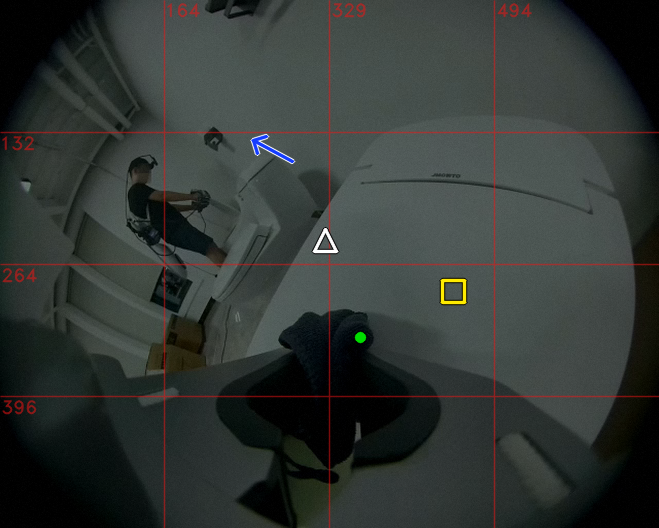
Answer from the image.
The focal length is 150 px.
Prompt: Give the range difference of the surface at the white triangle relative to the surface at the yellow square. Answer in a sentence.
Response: The camera's distance to the surface at the white triangle is greater than its distance to the surface at the yellow square by 13.0 centimeters.

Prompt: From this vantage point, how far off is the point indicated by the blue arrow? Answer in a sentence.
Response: The point indicated by the blue arrow is at a depth of 74.7 centimeters.

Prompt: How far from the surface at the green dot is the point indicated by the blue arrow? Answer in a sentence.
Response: Going straight from the point indicated by the blue arrow to the surface at the green dot covers 117.7 centimeters.

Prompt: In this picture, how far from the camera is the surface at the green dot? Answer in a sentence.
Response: From the viewpoint of this photo, the surface at the green dot is 9.2 centimeters away.

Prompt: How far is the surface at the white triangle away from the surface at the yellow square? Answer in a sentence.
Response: distance from the surface at the white triangle to the surface at the yellow square is roughly 17.4 centimeters

